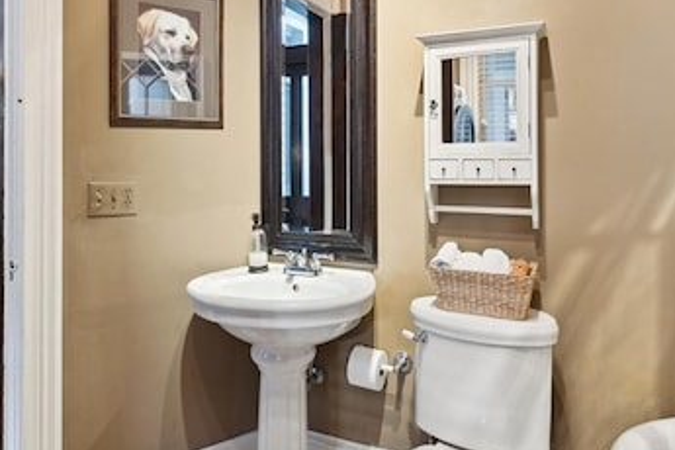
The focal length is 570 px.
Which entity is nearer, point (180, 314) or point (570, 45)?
point (570, 45)

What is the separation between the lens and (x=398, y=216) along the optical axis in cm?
204

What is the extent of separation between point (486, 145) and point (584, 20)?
47cm

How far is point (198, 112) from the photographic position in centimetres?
203

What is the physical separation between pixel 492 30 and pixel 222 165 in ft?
3.48

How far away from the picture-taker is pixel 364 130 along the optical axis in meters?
2.04

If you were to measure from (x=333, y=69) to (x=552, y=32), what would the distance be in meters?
0.76

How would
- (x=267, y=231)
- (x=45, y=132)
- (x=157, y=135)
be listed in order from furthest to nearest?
(x=267, y=231)
(x=157, y=135)
(x=45, y=132)

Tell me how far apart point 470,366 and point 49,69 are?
4.86ft

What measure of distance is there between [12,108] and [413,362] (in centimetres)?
149

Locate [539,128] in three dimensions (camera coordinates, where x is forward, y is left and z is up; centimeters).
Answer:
(177, -62, 30)

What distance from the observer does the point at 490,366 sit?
169 cm

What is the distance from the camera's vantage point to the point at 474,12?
182 cm

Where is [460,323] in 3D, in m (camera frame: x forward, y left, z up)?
(1.71, -0.35, -0.27)

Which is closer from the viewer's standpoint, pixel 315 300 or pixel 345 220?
pixel 315 300

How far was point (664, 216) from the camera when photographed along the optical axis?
166 centimetres

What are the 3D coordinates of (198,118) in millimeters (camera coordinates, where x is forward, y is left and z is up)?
(2028, 505, 391)

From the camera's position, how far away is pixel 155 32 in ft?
6.16

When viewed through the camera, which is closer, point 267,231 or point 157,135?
point 157,135

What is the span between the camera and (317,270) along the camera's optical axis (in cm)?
207

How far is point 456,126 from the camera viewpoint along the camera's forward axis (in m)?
1.85

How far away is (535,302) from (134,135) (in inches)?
54.7

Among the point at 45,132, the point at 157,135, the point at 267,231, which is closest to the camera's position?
the point at 45,132
